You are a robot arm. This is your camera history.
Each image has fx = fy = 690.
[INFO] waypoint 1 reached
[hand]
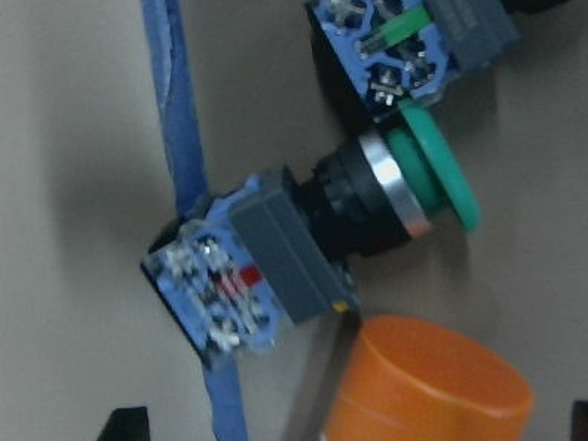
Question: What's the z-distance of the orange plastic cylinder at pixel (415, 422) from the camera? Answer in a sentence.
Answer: The z-distance from the camera to the orange plastic cylinder at pixel (415, 422) is 16.1 cm.

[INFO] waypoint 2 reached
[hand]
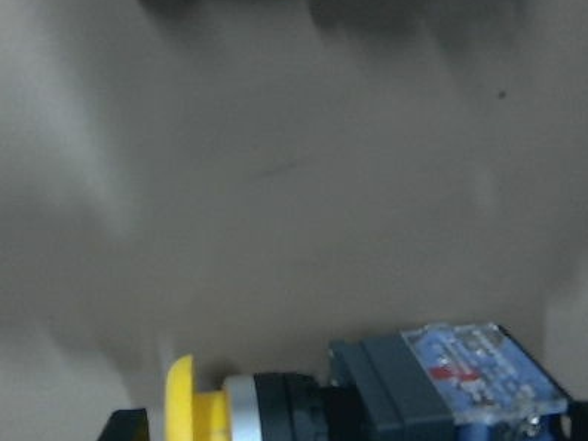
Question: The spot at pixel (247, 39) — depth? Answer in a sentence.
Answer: From the viewpoint of this photo, the spot at pixel (247, 39) is 14.3 cm away.

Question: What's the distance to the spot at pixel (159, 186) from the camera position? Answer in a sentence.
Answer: In this image, the depth of the spot at pixel (159, 186) is roughly 15.2 cm.

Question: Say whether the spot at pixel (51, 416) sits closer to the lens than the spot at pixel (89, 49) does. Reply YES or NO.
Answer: NO

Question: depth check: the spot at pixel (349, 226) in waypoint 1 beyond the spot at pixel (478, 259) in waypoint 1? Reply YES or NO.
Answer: NO

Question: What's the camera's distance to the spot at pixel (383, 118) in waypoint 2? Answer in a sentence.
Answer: The spot at pixel (383, 118) in waypoint 2 sits 15.1 cm from the camera.

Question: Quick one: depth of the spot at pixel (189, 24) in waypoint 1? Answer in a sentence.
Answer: The distance from the camera to the spot at pixel (189, 24) in waypoint 1 comes out to 17.9 cm.

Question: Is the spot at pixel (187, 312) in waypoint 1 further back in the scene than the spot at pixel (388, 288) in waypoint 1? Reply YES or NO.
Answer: NO

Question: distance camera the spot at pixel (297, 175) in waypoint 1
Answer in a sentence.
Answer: The depth at the spot at pixel (297, 175) in waypoint 1 is 19.0 cm.

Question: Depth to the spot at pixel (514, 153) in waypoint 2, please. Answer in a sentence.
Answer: The z-distance from the camera to the spot at pixel (514, 153) in waypoint 2 is 15.5 cm.

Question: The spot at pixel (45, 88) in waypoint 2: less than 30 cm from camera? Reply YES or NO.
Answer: YES

